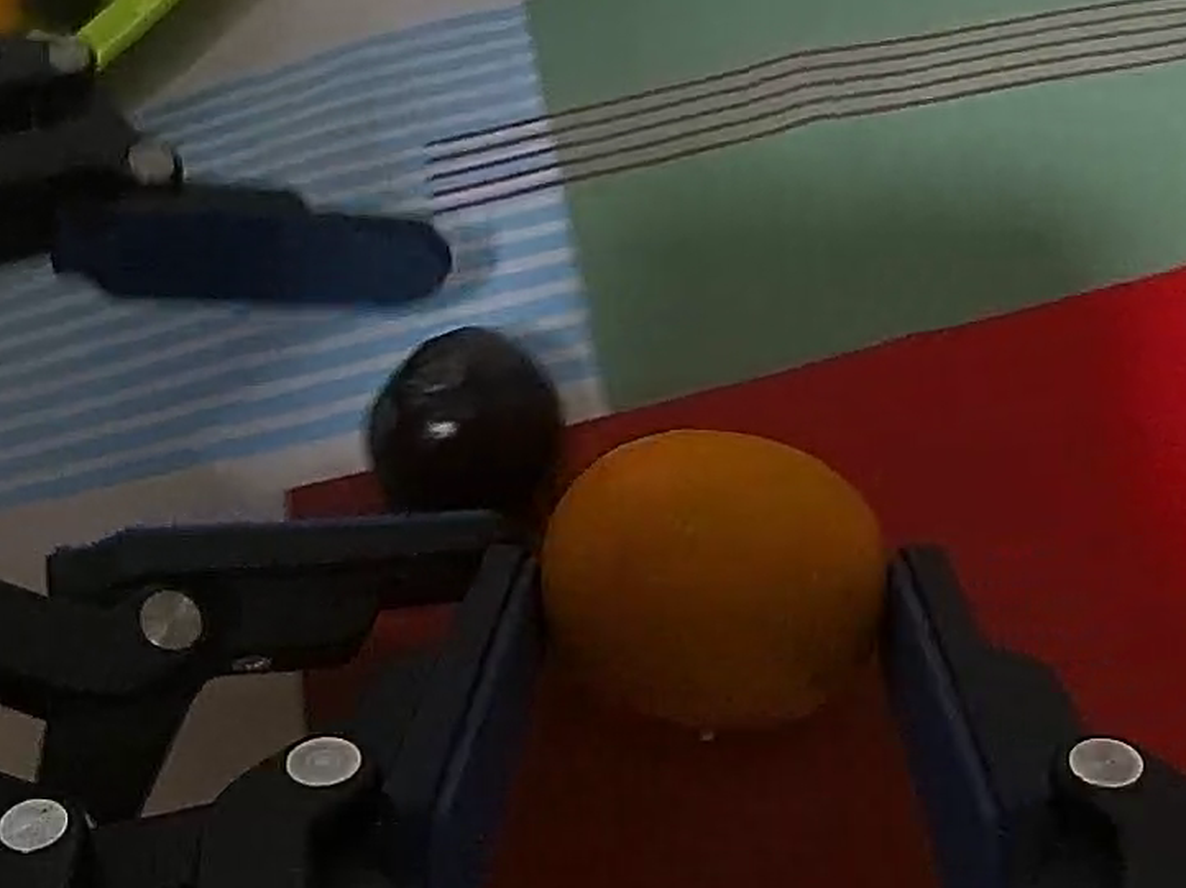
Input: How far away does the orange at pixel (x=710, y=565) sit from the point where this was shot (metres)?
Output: Approx. 0.102 m
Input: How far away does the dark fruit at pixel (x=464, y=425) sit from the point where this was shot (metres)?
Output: Approx. 0.133 m
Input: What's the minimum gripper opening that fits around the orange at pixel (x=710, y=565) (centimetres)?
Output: Approx. 3.8 cm
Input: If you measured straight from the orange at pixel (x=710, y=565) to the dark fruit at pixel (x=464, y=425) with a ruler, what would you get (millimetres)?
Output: Approx. 47 mm
